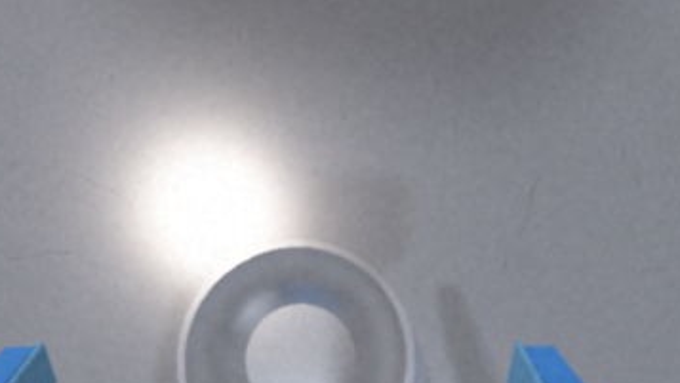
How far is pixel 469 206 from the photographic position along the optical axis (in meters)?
0.242

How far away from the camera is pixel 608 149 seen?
253mm

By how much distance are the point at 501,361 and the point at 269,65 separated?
0.183 m

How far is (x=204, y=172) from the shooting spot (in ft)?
0.821

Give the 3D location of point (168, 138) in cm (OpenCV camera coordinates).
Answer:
(-8.7, -2.6, 25.8)

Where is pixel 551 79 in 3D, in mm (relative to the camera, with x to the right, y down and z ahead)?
(104, -54, 268)

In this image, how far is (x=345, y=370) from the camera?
21.0cm

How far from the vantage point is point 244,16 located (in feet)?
0.936

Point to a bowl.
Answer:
(296, 361)

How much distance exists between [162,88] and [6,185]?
9.3 cm

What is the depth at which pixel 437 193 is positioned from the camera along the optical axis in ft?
0.804

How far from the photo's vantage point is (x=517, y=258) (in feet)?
0.763

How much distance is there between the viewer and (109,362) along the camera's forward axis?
8.47 inches
